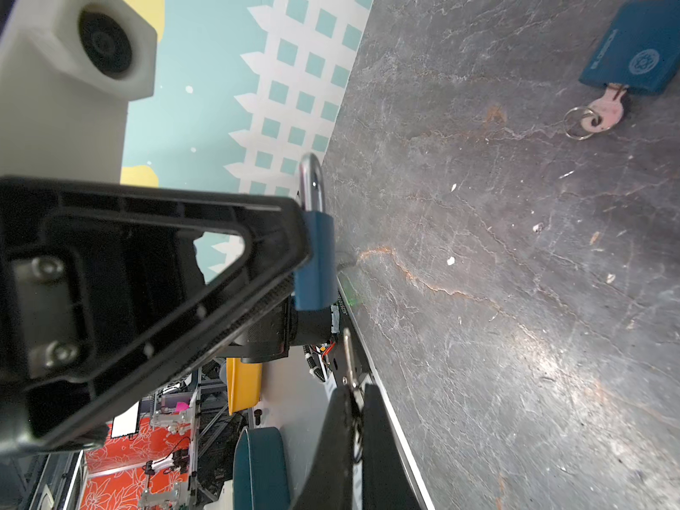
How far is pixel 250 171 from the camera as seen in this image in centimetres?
57.4

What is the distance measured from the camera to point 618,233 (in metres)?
0.14

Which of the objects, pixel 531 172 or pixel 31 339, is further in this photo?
pixel 531 172

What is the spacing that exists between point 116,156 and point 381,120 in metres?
0.29

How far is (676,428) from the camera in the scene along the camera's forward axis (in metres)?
0.12

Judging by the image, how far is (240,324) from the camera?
8.9 centimetres

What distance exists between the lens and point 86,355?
8.5 centimetres

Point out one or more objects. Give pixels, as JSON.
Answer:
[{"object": "key", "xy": [348, 353]}]

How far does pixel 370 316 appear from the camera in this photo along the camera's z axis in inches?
13.43

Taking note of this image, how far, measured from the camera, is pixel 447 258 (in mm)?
242

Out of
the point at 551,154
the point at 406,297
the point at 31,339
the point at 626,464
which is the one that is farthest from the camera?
the point at 406,297

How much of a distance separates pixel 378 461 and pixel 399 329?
23.5cm

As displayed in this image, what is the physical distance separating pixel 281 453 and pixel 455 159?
0.56 m

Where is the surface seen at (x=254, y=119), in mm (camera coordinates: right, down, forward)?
(-153, -231, 521)

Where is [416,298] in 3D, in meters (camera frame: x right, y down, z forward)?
(0.075, 0.039, 0.273)

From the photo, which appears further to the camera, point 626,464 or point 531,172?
point 531,172

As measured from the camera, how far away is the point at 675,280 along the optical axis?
0.12m

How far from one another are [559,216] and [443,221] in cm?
9.3
